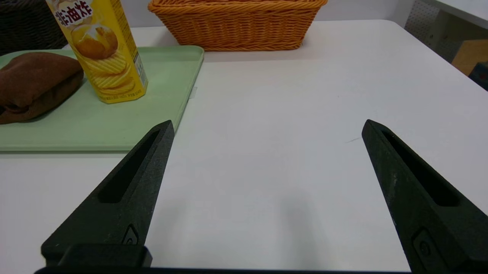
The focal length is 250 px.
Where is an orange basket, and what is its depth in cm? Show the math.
Position in the image: (236, 23)
Opposite edges: (165, 25), (310, 25)
Size in pixels = 310 − 165 = 145 px
Actual size ≈ 24.5 cm
Distance = focal length × actual size ÷ size in pixels = 250 × 24.5 ÷ 145 = 42.2 cm
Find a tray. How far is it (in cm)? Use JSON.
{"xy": [95, 125], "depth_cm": 30.7}
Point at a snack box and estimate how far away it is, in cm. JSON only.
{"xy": [101, 50], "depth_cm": 29.0}
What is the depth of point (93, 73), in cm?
30.8
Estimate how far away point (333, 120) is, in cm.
29.6
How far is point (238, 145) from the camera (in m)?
0.270
